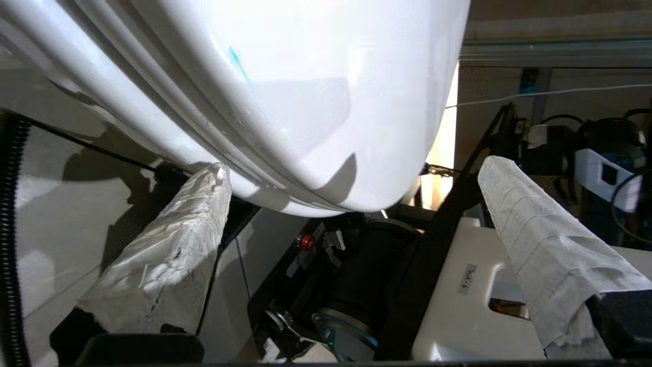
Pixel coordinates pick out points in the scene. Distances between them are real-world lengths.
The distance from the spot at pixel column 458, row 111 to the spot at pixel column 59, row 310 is 126.5 centimetres.
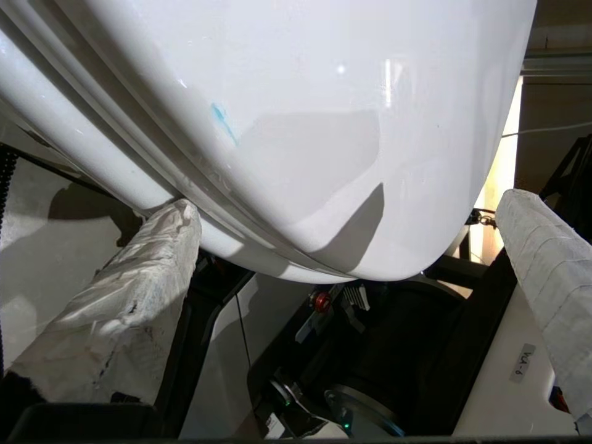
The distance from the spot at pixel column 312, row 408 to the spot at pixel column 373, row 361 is 21.0 centimetres.
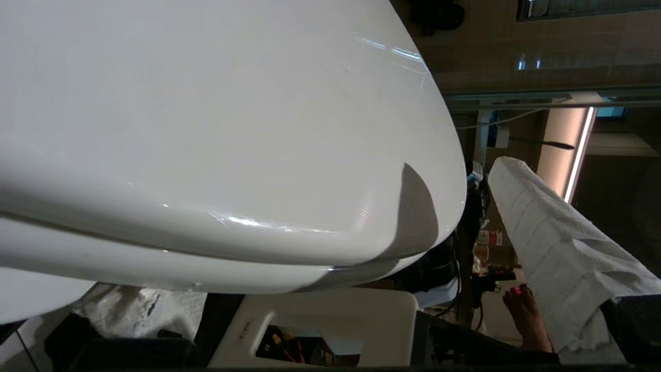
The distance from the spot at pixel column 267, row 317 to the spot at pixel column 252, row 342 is 3.6 centimetres.
